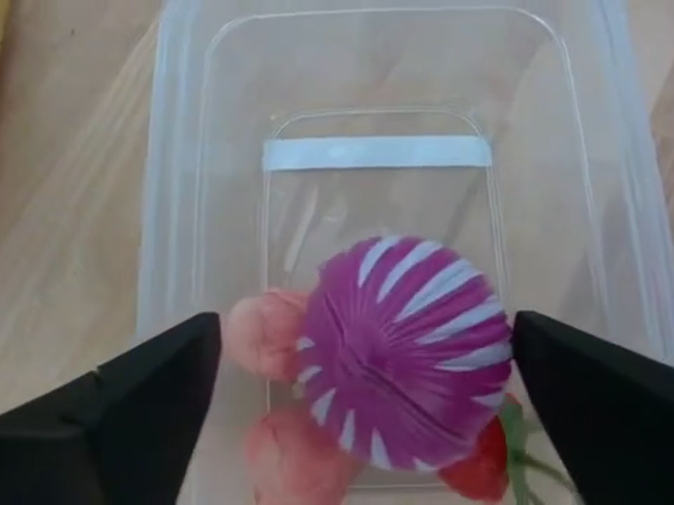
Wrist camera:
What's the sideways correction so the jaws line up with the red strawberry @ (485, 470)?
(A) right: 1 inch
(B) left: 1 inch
A
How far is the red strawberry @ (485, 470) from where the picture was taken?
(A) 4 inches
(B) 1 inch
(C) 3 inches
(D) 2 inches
A
